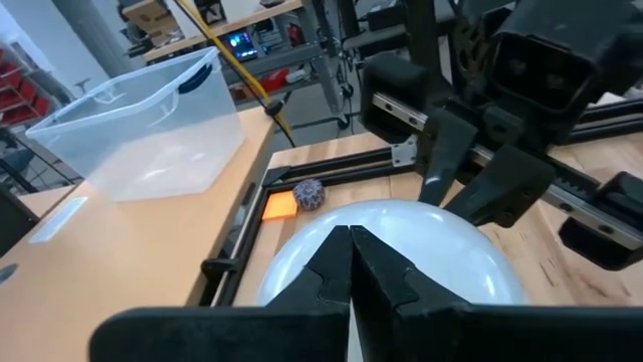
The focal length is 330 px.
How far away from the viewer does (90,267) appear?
730 mm

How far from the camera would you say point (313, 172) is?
73.1 centimetres

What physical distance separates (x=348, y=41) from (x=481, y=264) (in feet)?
3.200

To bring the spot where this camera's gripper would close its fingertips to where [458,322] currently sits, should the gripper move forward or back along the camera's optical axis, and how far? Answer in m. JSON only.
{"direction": "back", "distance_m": 0.070}

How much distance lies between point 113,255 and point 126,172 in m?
0.213

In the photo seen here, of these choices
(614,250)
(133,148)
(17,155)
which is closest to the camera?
(614,250)

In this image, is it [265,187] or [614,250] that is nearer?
[614,250]

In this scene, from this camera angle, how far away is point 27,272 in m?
0.801

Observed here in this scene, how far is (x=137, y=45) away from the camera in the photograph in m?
2.495

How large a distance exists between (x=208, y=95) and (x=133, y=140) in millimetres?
200

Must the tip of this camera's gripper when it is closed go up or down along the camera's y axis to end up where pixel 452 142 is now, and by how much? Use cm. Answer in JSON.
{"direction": "up", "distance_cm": 4.2}

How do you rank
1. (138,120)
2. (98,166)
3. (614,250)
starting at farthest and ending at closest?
1. (98,166)
2. (138,120)
3. (614,250)

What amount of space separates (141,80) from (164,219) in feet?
1.437

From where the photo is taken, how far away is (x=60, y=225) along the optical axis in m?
0.937

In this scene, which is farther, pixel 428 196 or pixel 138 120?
pixel 138 120

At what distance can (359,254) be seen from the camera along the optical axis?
84mm

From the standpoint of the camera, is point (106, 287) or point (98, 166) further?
point (98, 166)

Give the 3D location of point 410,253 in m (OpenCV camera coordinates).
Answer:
(0.029, 0.024, 0.111)

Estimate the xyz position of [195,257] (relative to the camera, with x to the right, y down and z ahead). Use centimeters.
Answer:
(-25.4, 14.6, 63.9)

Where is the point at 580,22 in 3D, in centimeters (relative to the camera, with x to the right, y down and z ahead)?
(11.1, -7.0, 14.0)

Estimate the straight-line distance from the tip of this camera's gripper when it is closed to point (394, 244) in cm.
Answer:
1.5

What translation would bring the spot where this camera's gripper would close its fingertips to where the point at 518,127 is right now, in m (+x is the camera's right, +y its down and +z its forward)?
(0.093, -0.049, 0.061)

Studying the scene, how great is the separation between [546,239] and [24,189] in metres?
2.829

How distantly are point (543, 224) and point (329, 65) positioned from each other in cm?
216.7

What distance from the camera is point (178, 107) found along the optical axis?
70.4 cm

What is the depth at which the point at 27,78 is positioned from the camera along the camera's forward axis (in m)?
4.522

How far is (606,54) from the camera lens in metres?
0.135
